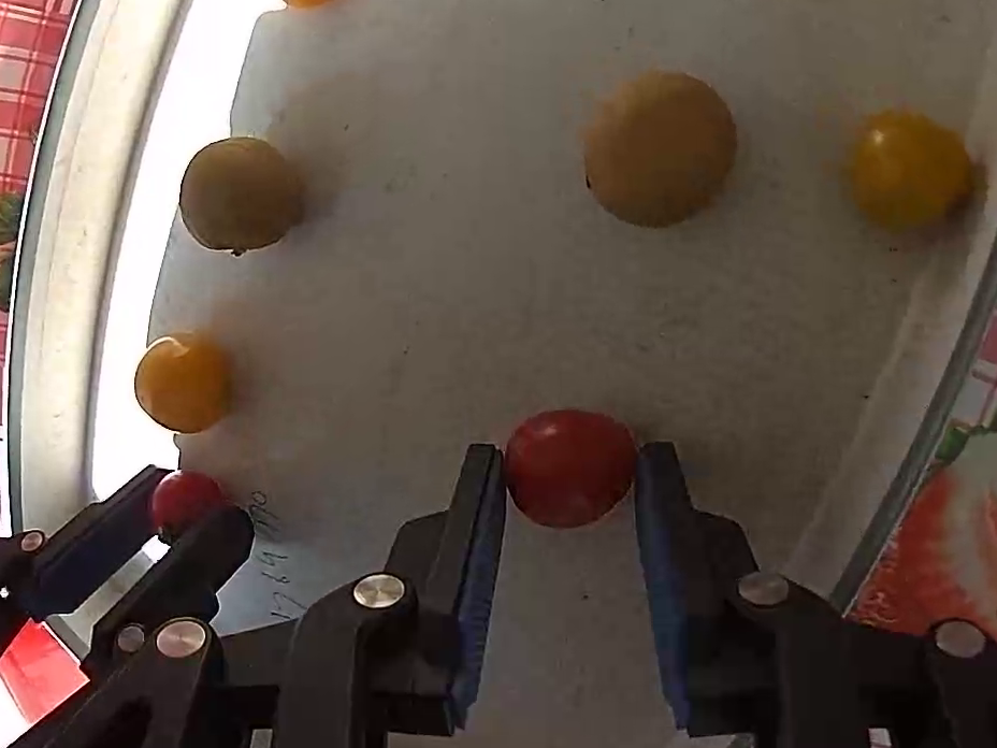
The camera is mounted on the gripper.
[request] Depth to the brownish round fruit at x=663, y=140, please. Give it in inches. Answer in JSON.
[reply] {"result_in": 4.0}
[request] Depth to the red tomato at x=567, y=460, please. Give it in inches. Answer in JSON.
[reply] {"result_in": 4.5}
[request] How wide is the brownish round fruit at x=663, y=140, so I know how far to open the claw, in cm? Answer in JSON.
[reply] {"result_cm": 2.7}
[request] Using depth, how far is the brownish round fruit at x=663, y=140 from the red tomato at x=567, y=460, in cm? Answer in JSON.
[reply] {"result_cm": 5.7}
